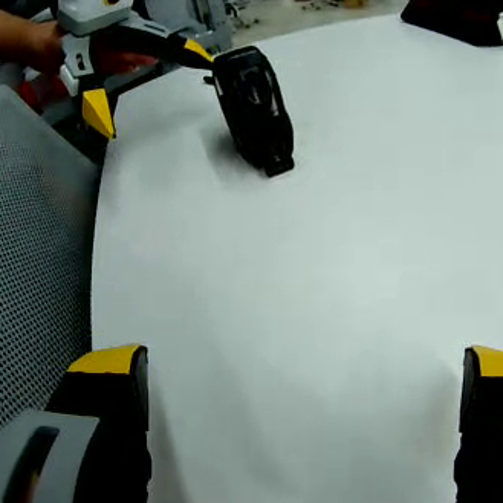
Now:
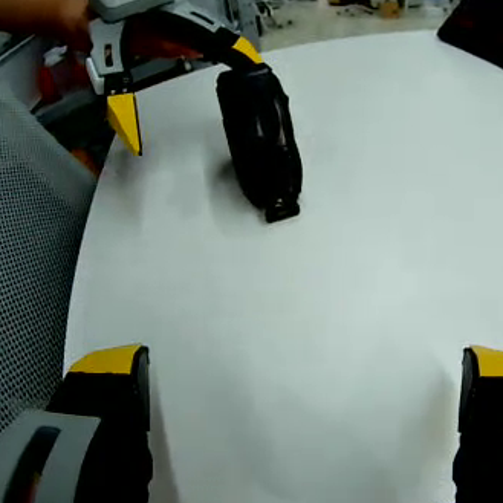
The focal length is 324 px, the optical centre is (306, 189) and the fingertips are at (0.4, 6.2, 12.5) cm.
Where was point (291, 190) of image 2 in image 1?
[285, 148]
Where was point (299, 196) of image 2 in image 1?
[292, 155]
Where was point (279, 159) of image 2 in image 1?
[271, 124]
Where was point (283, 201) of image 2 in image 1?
[280, 157]
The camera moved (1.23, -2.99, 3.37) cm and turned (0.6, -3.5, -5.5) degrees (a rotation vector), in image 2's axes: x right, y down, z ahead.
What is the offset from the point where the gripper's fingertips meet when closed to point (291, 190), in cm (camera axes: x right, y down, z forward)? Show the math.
In image 1: (285, 148)
Lens distortion: small
Corrected for the turn = (285, 148) rotated by (-0.6, 3.5, 5.5) degrees = (309, 151)
Parallax in y = 151 − 190 = -39 px
Pixels from centre = 151 − 189 = -38 px
Depth = (focal length × move down − pixels from centre × move ahead) ÷ parallax = (324 × (-2.99) − (-38) × 3.37) ÷ (-39) = (-968.76 − (-128.06)) ÷ (-39) = -840.7 ÷ (-39) = 21.6 cm
Right of the camera = (x − centre x) × depth ÷ focal length = (291 − 306) × 21.6 ÷ 324 = -1.0 cm
Down from the camera = (y − centre y) × depth ÷ focal length = (190 − 189) × 21.6 ÷ 324 = 0.1 cm
From the fingertips = (right, down, depth) − fingertips = (-1.0, 0.1, 21.6) − (0.4, 6.2, 12.5) = (-1.4, -6.1, 9.1) cm
Would closing now pinch that exact spot? no
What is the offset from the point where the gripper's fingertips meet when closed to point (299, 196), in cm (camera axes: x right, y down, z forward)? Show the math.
In image 1: (292, 155)
Lens distortion: small
Corrected for the turn = (292, 155) rotated by (-0.6, 3.5, 5.5) degrees = (315, 158)
Parallax in y = 158 − 196 = -38 px
Pixels from centre = 158 − 189 = -31 px
Depth = (focal length × move down − pixels from centre × move ahead) ÷ parallax = (324 × (-2.99) − (-31) × 3.37) ÷ (-38) = (-968.76 − (-104.47)) ÷ (-38) = -864.29 ÷ (-38) = 22.7 cm
Right of the camera = (x − centre x) × depth ÷ focal length = (299 − 306) × 22.7 ÷ 324 = -0.5 cm
Down from the camera = (y − centre y) × depth ÷ focal length = (196 − 189) × 22.7 ÷ 324 = 0.5 cm
From the fingertips = (right, down, depth) − fingertips = (-0.5, 0.5, 22.7) − (0.4, 6.2, 12.5) = (-0.9, -5.7, 10.2) cm
Would closing now pinch that exact spot? no
